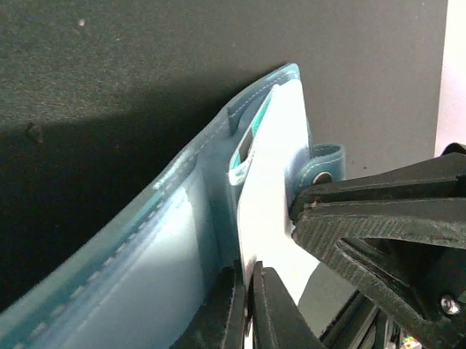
**Question:** Straight-line distance, gripper fingertips to the white credit card located at <281, 139>?
**Answer:** 5cm

